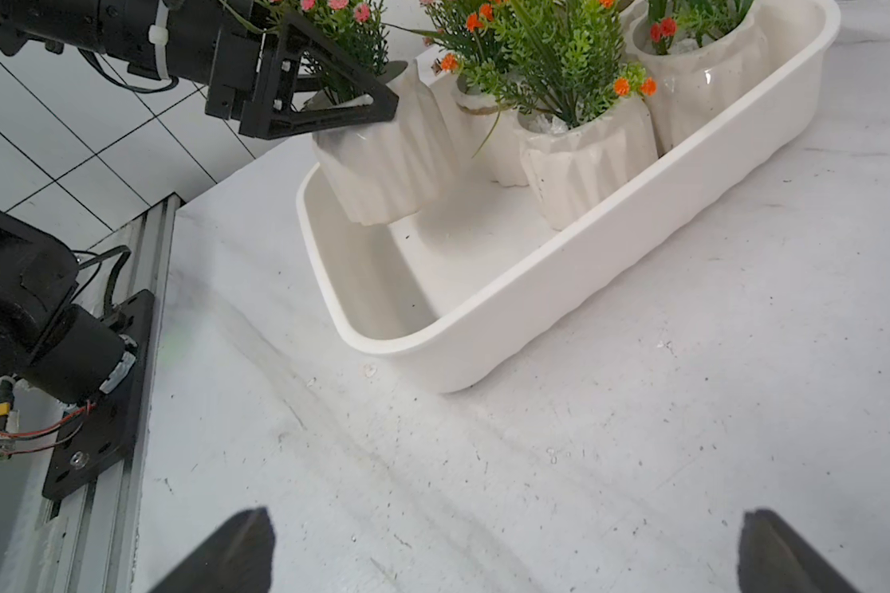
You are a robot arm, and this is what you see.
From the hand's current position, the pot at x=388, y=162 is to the left.
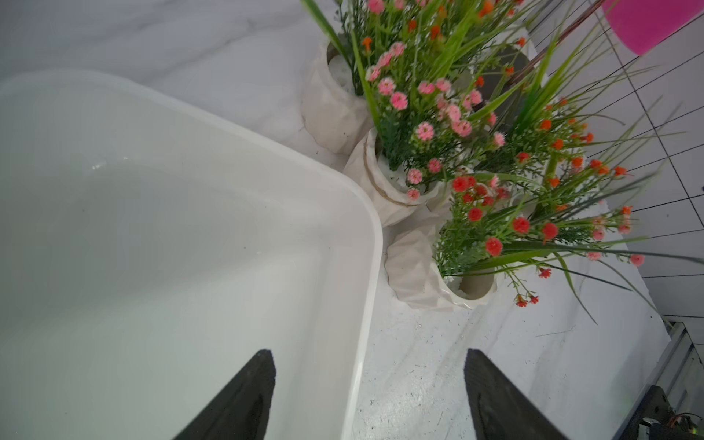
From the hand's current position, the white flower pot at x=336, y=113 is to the left.
